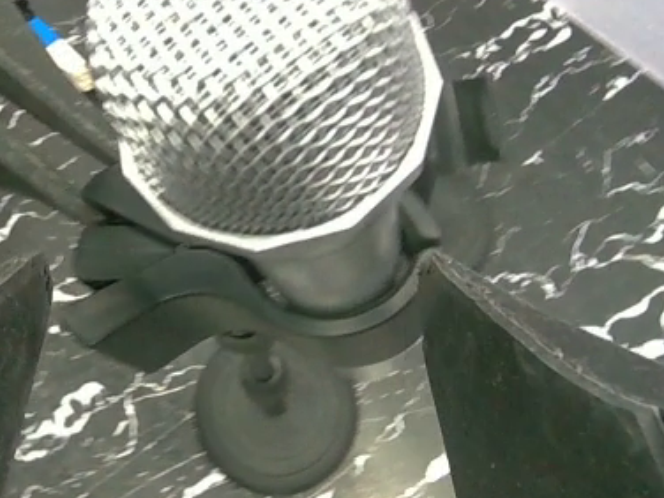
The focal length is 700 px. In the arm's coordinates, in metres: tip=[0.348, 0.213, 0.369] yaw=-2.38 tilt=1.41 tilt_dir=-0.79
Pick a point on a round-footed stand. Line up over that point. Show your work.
Round-footed stand: at (278, 410)
Going straight down, the gripper lands at: (230, 270)
Offset right in the image ≈ -0.010 m (as if seen from straight overhead; perspective puts the point's pixel right of the landing spot)
Offset up in the image ≈ 0.050 m (as if seen from straight overhead; perspective puts the point's pixel below the landing spot)
Image right, in the arm's axes = (cos(yaw), sin(yaw)) = (cos(-2.38), sin(-2.38)) = (-0.724, -0.690)
Image up, in the arm's axes = (-sin(yaw), cos(yaw)) = (0.690, -0.724)
Move = offset right × image right + offset up × image up = -0.010 × (-0.724, -0.690) + 0.050 × (0.690, -0.724) = (0.042, -0.029) m
Target = tip + move = (0.348, 0.213) + (0.042, -0.029) = (0.390, 0.184) m
Length of the move = √(0.042² + (-0.029)²) = 0.051 m
Lined up before the move (within 0.02 m)? 0.051 ≥ 0.02, so no
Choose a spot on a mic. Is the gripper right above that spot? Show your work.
Mic: at (265, 73)
Going straight down, the gripper lands at: (230, 270)
Offset right in the image ≈ 0.013 m
Offset up in the image ≈ 0.009 m
Image right, in the arm's axes = (cos(yaw), sin(yaw)) = (cos(-2.38), sin(-2.38)) = (-0.724, -0.690)
Image up, in the arm's axes = (-sin(yaw), cos(yaw)) = (0.690, -0.724)
Move = offset right × image right + offset up × image up = 0.013 × (-0.724, -0.690) + 0.009 × (0.690, -0.724) = (-0.003, -0.015) m
Target = tip + move = (0.348, 0.213) + (-0.003, -0.015) = (0.345, 0.198) m
Length of the move = √((-0.003)² + (-0.015)²) = 0.015 m
Lined up (within 0.02 m)? 0.015 < 0.02, so yes
